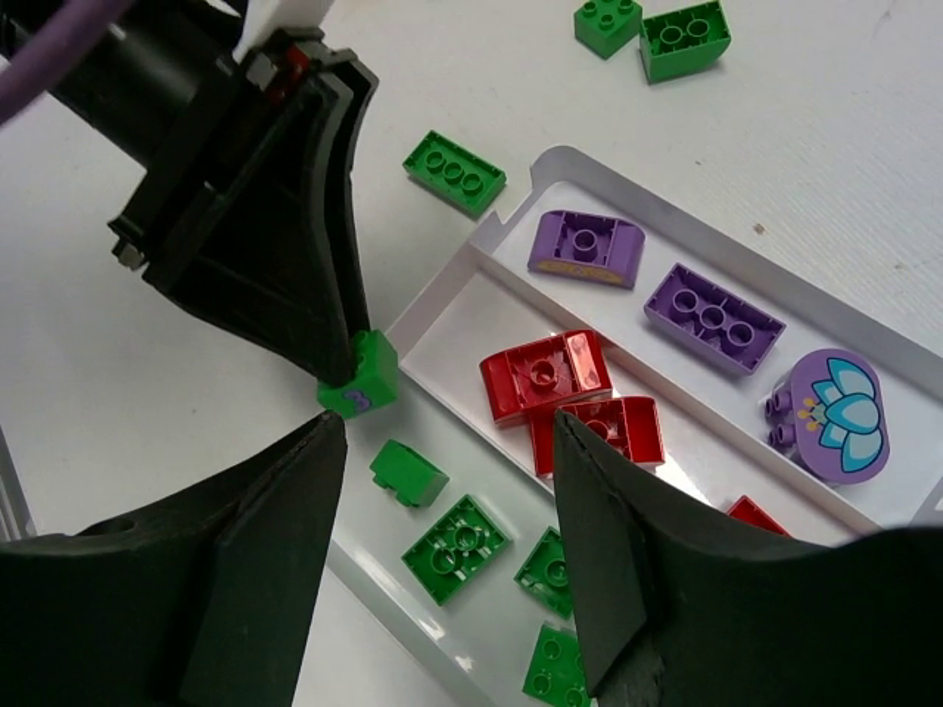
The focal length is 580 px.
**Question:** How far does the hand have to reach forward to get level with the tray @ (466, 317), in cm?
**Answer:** ~16.1 cm

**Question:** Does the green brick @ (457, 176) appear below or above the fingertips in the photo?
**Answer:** Above

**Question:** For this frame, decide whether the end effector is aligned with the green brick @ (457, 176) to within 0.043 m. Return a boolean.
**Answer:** False

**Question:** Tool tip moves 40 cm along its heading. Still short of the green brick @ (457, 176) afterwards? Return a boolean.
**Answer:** False

